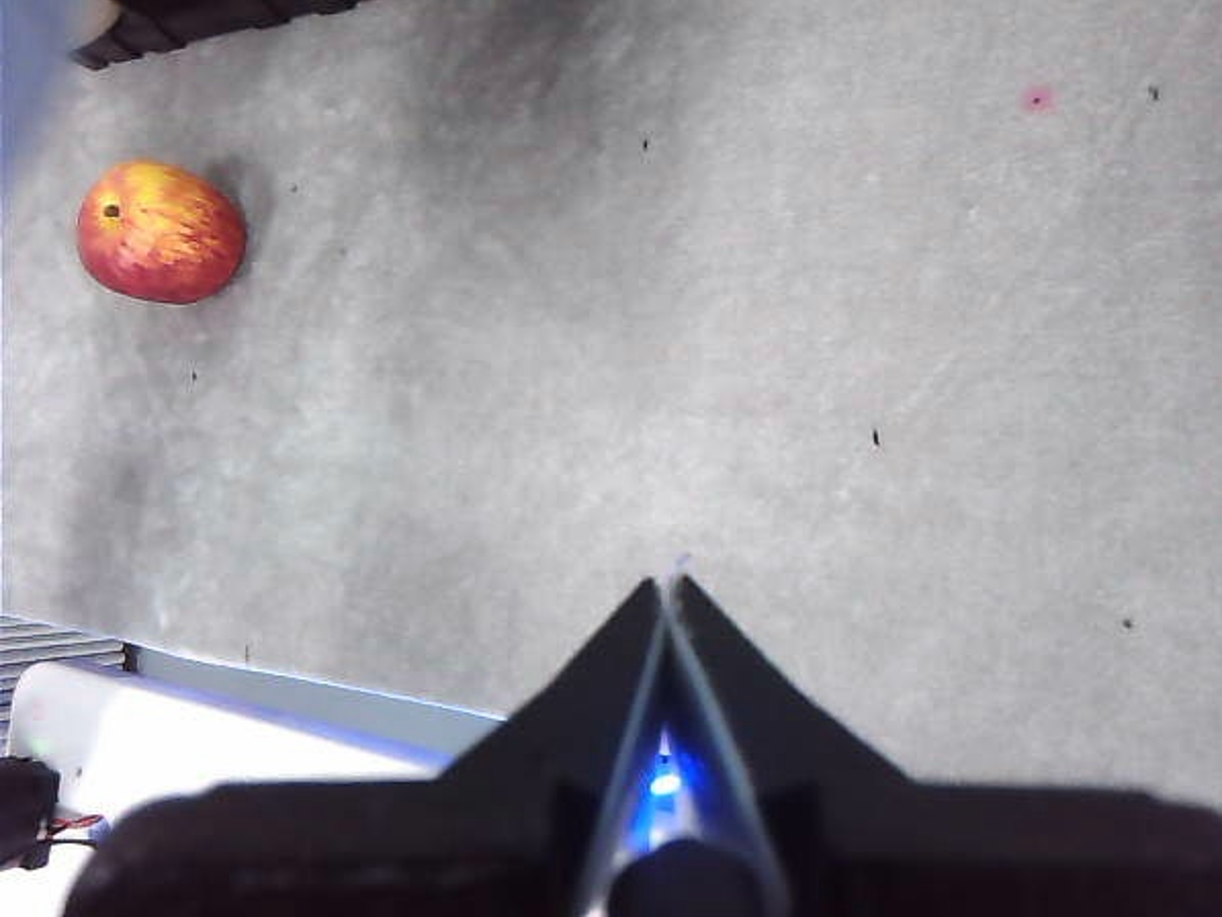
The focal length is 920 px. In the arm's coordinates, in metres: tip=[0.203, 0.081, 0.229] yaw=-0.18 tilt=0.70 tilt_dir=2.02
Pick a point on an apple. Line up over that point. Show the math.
Apple: at (162, 236)
Spot straight below the gripper: (943, 598)
Offset right in the image ≈ -0.365 m
Offset up in the image ≈ 0.172 m
Image right, in the arm's axes = (cos(yaw), sin(yaw)) = (cos(-0.18), sin(-0.18)) = (0.984, -0.179)
Image up, in the arm's axes = (-sin(yaw), cos(yaw)) = (0.179, 0.984)
Move = offset right × image right + offset up × image up = -0.365 × (0.984, -0.179) + 0.172 × (0.179, 0.984) = (-0.328, 0.235) m
New position = tip + move = (0.203, 0.081) + (-0.328, 0.235) = (-0.125, 0.316) m
Distance to move = √((-0.328)² + 0.235²) = 0.403 m
Lined up before moving (within 0.02 m)? 0.403 ≥ 0.02, so no
